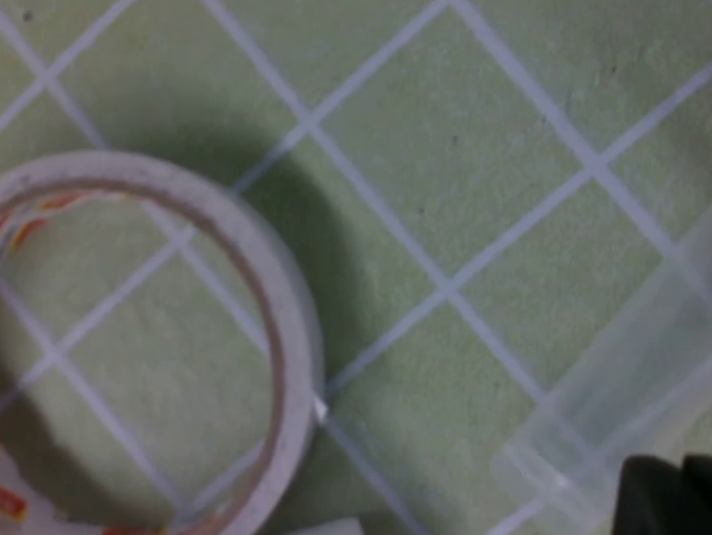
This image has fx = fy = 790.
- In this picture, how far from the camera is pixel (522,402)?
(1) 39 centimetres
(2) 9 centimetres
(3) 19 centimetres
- (3) 19 centimetres
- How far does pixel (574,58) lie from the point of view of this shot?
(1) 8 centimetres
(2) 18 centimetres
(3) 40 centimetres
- (2) 18 centimetres
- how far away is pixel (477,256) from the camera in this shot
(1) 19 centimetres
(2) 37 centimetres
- (1) 19 centimetres
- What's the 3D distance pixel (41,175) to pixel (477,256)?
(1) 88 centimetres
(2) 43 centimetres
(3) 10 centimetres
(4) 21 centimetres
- (3) 10 centimetres
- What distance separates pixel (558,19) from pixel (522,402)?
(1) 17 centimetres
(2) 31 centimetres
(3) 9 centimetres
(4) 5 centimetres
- (3) 9 centimetres
